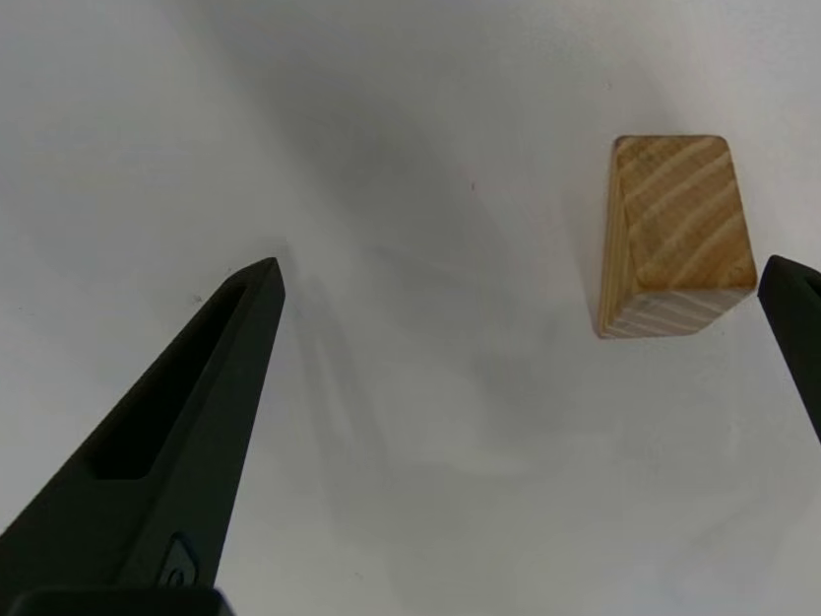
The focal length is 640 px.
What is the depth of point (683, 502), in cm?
18.1
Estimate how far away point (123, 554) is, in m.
0.064
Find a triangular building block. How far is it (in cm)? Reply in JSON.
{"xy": [677, 232], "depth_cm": 12.8}
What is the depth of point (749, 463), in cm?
17.7
